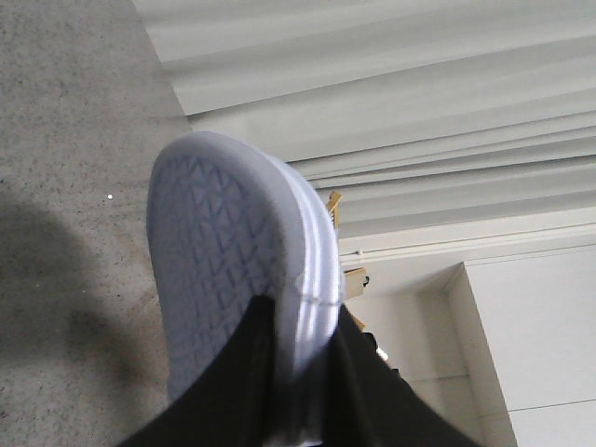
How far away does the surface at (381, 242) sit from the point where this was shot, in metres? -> 1.41
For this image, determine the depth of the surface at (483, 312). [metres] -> 1.55
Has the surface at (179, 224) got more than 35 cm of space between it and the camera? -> No.
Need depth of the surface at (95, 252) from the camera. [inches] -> 16
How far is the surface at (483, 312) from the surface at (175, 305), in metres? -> 1.54
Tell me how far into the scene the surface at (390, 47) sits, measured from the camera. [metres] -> 0.73
